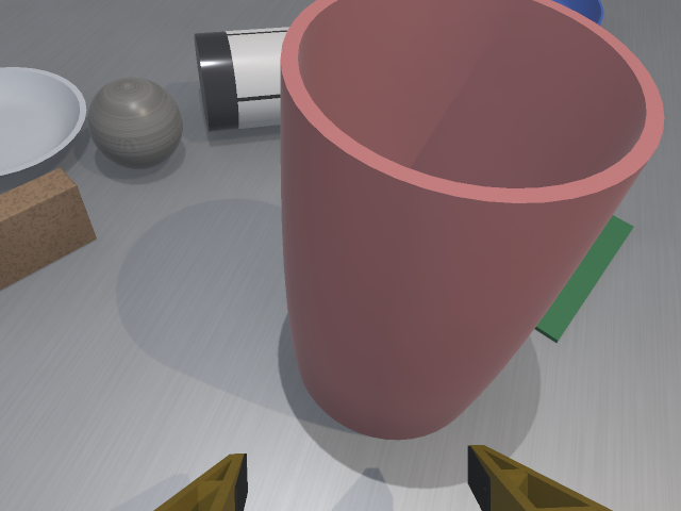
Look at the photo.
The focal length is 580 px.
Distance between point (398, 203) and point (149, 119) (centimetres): 18.3
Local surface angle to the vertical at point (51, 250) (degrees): 0
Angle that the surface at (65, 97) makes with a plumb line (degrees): 42
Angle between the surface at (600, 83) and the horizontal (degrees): 90
